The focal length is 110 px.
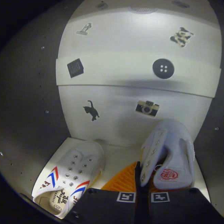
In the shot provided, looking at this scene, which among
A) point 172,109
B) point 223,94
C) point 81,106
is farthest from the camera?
point 81,106

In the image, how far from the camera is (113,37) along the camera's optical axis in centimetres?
16.6

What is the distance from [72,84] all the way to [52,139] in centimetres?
15.2

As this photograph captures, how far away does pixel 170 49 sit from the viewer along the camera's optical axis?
0.148 m

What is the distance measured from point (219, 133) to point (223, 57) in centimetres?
17.7

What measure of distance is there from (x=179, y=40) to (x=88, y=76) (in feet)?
0.631

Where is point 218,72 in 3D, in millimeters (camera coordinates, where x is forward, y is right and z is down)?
(129, 195, -98)

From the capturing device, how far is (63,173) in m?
0.154

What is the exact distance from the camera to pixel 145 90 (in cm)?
19.9

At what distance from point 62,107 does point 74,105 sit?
0.046m

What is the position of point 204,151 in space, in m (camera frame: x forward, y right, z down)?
(0.162, 0.191, 0.099)

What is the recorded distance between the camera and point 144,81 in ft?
0.628

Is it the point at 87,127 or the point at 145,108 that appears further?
the point at 87,127

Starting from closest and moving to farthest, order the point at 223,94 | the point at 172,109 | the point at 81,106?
the point at 223,94, the point at 172,109, the point at 81,106

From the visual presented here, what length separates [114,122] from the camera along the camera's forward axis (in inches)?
10.01

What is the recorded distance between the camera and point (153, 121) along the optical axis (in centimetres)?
22.4

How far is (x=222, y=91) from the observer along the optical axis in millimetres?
122

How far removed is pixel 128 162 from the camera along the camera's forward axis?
8.78 inches

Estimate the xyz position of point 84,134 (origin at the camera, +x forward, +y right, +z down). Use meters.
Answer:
(0.303, -0.081, 0.070)

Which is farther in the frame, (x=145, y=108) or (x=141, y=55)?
(x=145, y=108)

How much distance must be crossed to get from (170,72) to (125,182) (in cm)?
20.3

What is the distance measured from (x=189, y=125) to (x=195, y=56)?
0.176 m

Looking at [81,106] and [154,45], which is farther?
[81,106]
